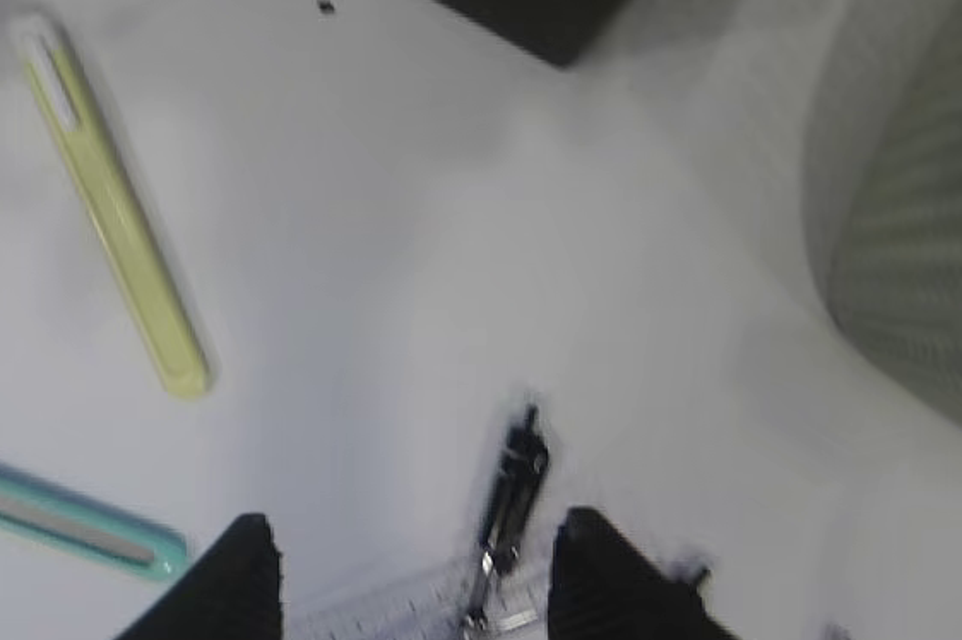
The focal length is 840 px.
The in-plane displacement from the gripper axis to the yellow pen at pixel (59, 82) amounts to 11 centimeters left and 4 centimeters up.
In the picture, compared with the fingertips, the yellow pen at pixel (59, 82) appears higher.
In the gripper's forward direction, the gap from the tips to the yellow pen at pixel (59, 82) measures 19 centimeters.
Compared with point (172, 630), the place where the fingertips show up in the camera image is higher.
